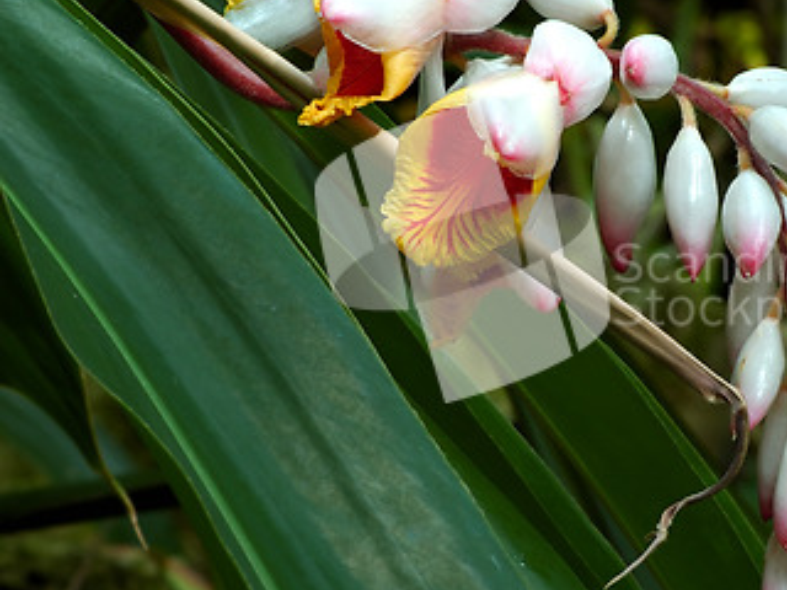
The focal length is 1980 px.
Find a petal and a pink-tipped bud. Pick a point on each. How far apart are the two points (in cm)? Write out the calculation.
Petal: at (451, 190), depth ≈ 35.8 cm
Pink-tipped bud: at (623, 180), depth ≈ 37.9 cm
Gap across the image ≈ 3.1 cm
Depth gap = 37.9 - 35.8 = 2.1 cm
Total distance = √(gap across the image² + depth gap²) = √(3.1² + 2.1²) = 3.7 cm
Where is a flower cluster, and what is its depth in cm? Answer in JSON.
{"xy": [517, 156], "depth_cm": 34.6}
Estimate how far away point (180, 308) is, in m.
0.334
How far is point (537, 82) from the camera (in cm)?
35.3
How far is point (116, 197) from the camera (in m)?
0.339
